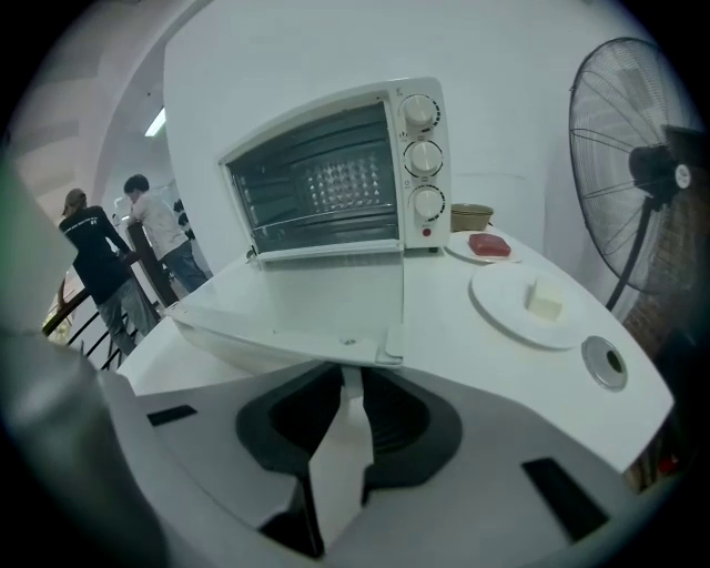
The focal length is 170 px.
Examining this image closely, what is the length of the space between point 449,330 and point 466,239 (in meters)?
0.241

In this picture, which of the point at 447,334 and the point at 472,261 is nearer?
the point at 447,334

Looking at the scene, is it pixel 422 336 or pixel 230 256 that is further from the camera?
pixel 230 256

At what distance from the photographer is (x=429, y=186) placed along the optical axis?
202 mm

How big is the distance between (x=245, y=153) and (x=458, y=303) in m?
0.425

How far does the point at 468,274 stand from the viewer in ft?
0.695

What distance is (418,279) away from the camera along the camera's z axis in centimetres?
22.8

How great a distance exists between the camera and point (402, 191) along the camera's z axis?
219mm

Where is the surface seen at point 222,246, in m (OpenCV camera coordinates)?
(-0.611, -0.160, 0.642)

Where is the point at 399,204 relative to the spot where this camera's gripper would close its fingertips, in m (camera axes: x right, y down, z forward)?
(0.073, -0.168, 0.125)

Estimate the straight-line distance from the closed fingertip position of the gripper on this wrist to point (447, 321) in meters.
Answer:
0.114

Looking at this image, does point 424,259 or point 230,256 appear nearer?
point 424,259

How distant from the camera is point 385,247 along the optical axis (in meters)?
0.268

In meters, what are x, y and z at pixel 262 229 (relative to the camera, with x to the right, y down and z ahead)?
(-0.211, -0.119, 0.341)

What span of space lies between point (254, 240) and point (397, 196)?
31.5 centimetres

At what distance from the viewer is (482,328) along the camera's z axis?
137mm

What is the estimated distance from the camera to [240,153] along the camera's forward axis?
0.757ft

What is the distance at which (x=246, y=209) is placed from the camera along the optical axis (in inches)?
12.33

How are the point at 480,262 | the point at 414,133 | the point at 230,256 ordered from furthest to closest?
the point at 230,256 → the point at 480,262 → the point at 414,133

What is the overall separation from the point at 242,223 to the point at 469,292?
430mm

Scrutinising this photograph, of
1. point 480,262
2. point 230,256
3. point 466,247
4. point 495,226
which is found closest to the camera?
point 480,262

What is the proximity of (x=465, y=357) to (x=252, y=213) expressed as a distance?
44.4 centimetres

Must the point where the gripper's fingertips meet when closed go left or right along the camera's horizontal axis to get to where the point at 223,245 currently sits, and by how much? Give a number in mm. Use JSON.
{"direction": "left", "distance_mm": 594}

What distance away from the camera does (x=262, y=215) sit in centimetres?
33.4

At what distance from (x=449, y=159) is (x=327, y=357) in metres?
0.266

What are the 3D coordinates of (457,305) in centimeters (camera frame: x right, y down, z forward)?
(11.5, 2.7, 17.0)
